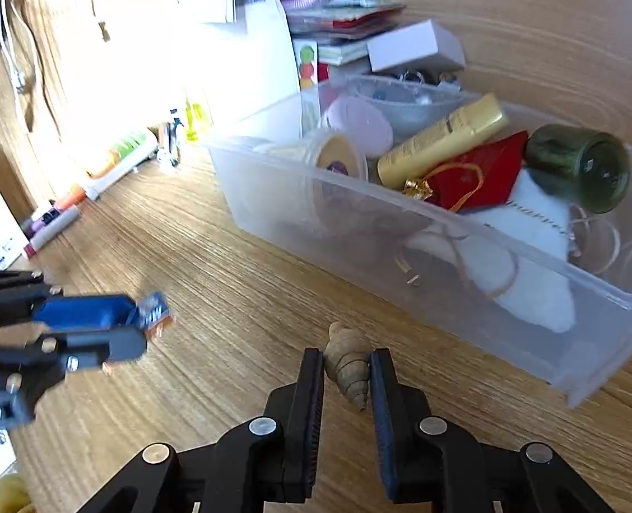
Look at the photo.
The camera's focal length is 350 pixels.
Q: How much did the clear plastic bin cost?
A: I can't tell the bin's price from the photo.
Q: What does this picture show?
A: It shows a robot gripper with a spiral shell between its black fingers, near a clear bin of small items on a wood-grain surface.
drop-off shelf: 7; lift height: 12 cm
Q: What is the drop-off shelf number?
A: Shelf 7
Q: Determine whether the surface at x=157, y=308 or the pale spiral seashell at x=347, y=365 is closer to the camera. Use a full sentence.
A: Of the surface at x=157, y=308 and the pale spiral seashell at x=347, y=365, the lower depth value goes to the pale spiral seashell at x=347, y=365.
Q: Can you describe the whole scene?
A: A black two-fingered gripper is holding a small spiral shell above a wood-grain surface. Behind it is a clear plastic bin filled with assorted items, including a yellow tube, a dark green container and something red. On the left are another gripper with blue parts and some colorful pen-like items.
